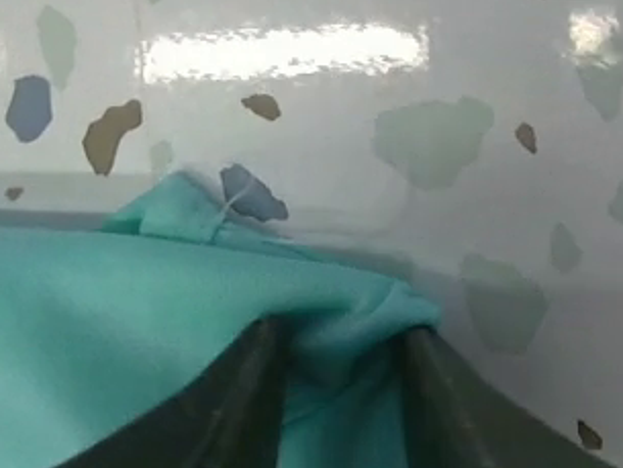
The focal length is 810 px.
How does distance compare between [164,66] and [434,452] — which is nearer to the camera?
[434,452]

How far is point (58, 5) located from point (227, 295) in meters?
0.072

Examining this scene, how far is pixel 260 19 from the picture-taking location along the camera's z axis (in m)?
0.150

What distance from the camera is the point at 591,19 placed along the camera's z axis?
12.6 cm

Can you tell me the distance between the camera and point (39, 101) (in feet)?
0.578

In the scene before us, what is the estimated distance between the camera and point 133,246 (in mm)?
161

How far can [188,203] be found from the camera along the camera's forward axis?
6.44 inches

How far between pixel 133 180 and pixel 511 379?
0.087 metres

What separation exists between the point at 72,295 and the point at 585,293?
0.327ft

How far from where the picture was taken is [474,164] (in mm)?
140

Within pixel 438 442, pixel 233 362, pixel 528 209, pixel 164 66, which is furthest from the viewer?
pixel 164 66

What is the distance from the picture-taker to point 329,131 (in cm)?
15.0

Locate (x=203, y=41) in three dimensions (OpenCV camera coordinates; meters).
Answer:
(-0.021, -0.037, 0.156)

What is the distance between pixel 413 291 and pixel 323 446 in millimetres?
33

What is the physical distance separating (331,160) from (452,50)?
0.030 meters

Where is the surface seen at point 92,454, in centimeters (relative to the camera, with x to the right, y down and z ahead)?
(-2.3, 2.3, 8.4)

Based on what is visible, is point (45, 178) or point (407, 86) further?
point (45, 178)

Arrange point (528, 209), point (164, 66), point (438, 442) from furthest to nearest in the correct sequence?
point (164, 66) > point (528, 209) > point (438, 442)

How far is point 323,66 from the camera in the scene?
0.147m

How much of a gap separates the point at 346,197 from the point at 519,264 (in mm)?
34

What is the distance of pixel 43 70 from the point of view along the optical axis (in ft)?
0.571

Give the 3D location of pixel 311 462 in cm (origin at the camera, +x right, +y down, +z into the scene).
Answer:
(0.0, 4.2, 14.9)
